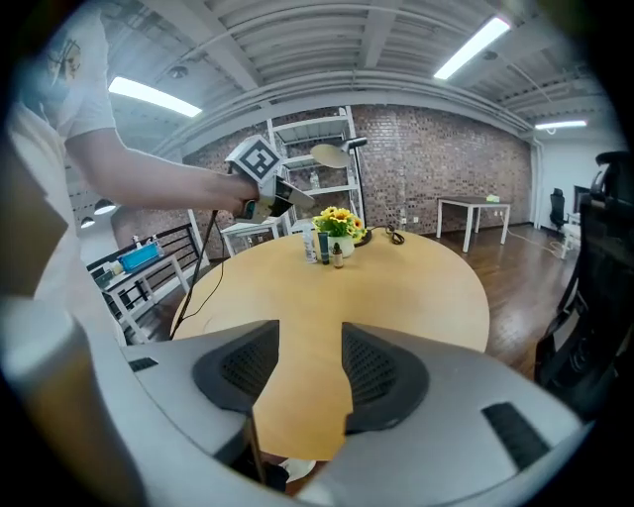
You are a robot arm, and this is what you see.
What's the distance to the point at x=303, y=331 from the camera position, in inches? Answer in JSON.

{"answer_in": 10.4}

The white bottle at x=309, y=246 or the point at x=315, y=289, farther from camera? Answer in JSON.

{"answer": "white bottle at x=309, y=246"}

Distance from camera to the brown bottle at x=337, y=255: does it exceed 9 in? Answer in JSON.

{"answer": true}

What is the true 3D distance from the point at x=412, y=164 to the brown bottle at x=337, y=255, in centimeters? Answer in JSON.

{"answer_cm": 265.2}

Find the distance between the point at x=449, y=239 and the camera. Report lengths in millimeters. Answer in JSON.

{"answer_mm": 2160}

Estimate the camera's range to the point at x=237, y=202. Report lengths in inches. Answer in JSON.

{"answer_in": 10.0}

